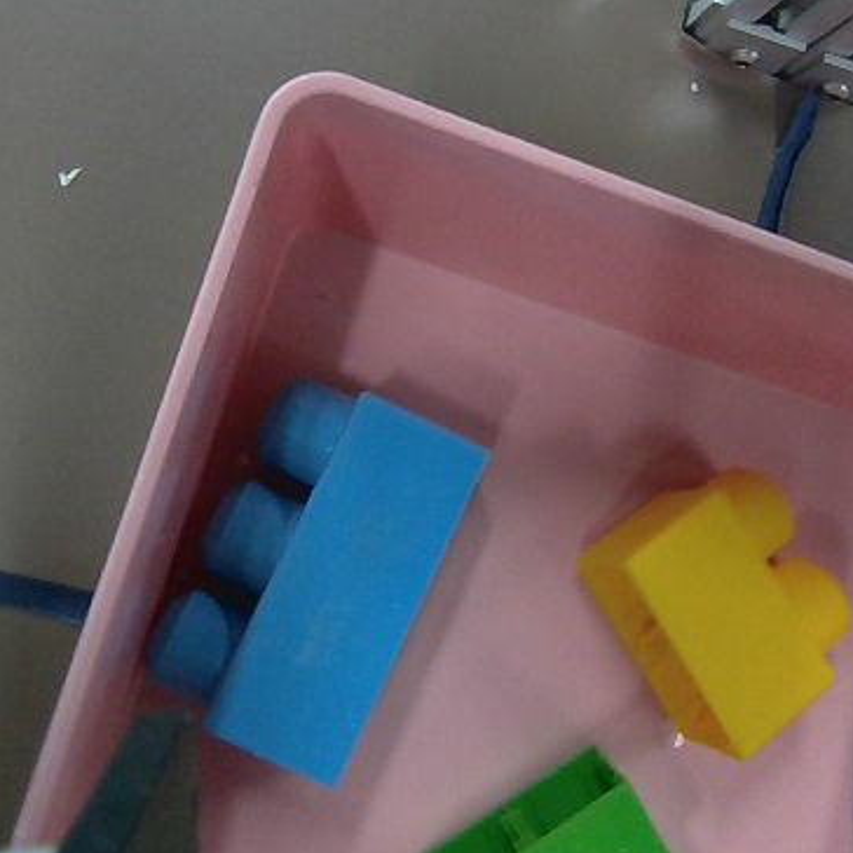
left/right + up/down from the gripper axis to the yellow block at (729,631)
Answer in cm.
right by 6.6 centimetres and down by 4.1 centimetres
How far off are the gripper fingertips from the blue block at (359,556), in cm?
13.6 centimetres
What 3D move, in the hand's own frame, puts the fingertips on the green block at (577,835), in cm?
right by 2.4 centimetres, down by 10.1 centimetres and forward by 14.0 centimetres
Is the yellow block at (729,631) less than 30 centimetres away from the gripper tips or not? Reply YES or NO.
YES
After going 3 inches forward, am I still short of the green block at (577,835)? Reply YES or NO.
YES
